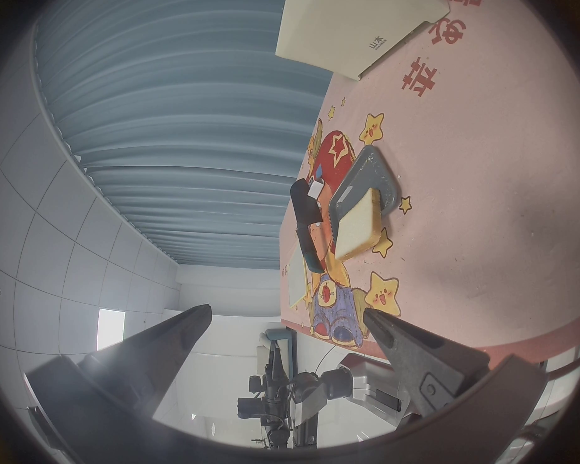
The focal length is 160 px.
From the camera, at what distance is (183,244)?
2.522 metres

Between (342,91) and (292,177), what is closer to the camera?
(342,91)

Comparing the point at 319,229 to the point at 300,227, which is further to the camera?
the point at 319,229

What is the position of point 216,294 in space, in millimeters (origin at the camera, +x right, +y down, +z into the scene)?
(-1795, 1539, 3626)

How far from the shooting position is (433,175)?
0.118 m

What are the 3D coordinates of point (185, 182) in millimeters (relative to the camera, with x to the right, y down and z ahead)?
(-935, -440, 1271)

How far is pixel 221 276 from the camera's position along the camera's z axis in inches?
147.50

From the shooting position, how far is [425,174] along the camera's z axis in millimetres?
127

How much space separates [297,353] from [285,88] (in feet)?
13.254

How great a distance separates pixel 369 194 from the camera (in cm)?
19.3

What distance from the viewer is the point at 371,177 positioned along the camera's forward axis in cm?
21.1

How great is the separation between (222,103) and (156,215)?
1.697 meters

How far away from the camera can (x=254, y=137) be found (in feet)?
3.332

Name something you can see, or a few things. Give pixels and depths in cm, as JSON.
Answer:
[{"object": "bread", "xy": [358, 224], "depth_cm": 19.8}]

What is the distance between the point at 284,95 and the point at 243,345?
14.629 ft

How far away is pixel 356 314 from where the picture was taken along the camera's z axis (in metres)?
0.226

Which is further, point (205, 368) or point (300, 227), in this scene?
point (205, 368)

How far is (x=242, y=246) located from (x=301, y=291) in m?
2.307
